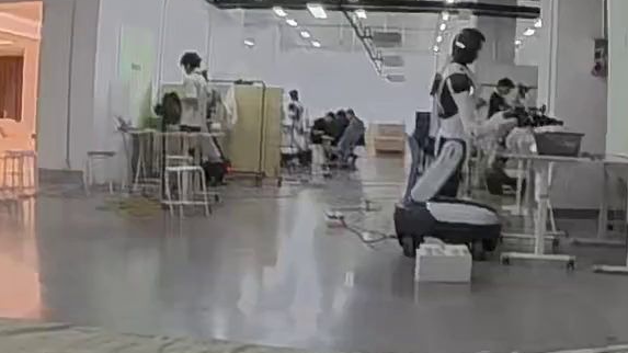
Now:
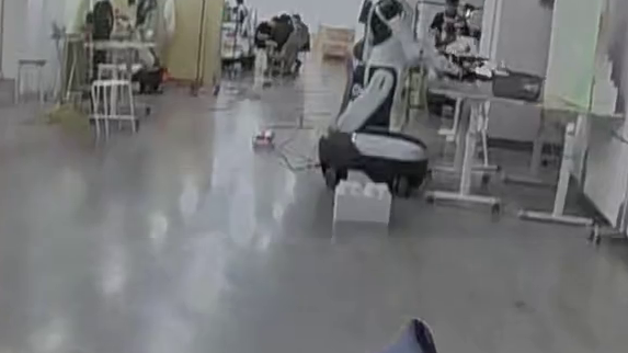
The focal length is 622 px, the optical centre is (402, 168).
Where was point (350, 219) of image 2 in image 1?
[431, 279]
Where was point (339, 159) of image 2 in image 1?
[414, 228]
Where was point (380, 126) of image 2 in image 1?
[452, 196]
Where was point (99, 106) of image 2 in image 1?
[171, 192]
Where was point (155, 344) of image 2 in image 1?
out of view
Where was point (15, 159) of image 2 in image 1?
[85, 243]
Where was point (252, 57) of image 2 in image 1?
[309, 152]
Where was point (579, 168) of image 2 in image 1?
out of view
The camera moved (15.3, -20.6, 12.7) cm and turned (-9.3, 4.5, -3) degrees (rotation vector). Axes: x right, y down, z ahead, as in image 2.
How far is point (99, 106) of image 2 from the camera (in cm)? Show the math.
In image 1: (171, 192)
Lens distortion: too large to triangulate
Estimated depth ≈ 535.2 cm
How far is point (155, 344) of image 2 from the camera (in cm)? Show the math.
In image 1: out of view, so can't triangulate
Estimated depth ≈ 196.7 cm
